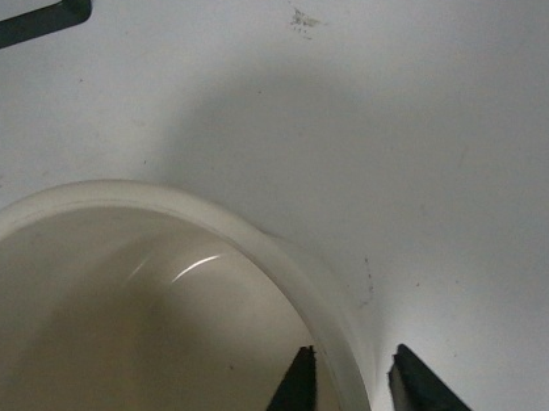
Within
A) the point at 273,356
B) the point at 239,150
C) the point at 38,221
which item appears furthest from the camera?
the point at 239,150

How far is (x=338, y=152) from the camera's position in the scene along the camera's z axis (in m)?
0.18

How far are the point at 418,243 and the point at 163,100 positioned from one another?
4.26 inches

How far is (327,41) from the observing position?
0.626 feet

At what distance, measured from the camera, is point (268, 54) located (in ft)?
0.64

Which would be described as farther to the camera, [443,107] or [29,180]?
[29,180]

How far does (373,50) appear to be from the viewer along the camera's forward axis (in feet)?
0.61

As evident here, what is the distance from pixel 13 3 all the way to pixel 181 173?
102 millimetres

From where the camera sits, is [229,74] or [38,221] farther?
[229,74]

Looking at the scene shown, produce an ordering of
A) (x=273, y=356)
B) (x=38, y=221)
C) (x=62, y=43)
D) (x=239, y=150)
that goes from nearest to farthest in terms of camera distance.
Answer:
(x=38, y=221) → (x=273, y=356) → (x=239, y=150) → (x=62, y=43)

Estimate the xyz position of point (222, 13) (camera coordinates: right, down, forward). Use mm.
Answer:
(-19, -72, 202)

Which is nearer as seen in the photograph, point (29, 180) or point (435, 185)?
point (435, 185)

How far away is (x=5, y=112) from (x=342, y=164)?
138mm

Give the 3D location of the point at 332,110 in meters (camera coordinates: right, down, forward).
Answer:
(0.021, -0.033, 0.187)

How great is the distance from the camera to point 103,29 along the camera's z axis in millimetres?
212

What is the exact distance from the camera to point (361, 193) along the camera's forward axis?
180 mm

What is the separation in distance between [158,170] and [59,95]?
0.05 metres

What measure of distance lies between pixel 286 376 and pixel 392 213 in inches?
4.05

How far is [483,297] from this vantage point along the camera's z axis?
0.543 ft

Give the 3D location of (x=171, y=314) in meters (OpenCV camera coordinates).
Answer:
(-0.034, 0.036, 0.172)

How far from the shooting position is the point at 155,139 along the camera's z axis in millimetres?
201

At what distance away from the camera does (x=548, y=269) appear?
6.39 inches

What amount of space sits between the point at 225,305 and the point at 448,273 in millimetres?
74
